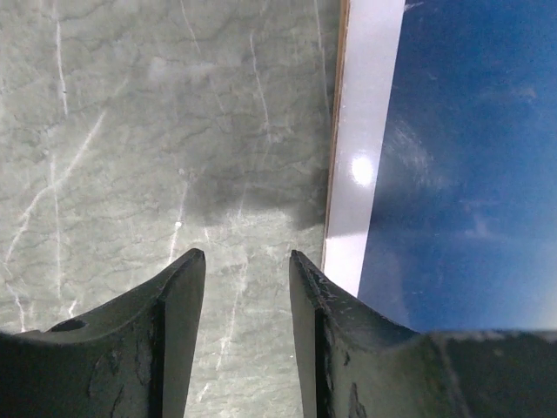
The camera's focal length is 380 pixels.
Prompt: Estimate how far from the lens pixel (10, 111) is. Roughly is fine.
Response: Somewhere near 14 centimetres.

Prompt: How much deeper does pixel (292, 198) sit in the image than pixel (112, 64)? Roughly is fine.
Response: 3 centimetres more distance.

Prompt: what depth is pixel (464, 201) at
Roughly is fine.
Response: The camera is 15 centimetres from pixel (464, 201).

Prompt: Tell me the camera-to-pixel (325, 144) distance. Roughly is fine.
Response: 14 centimetres or so.

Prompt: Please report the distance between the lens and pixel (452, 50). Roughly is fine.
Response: The depth is 13 centimetres.

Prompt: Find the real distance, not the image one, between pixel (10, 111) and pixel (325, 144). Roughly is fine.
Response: Best guess: 12 centimetres.

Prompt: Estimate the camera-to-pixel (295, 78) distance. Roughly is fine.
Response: Its depth is about 13 centimetres.

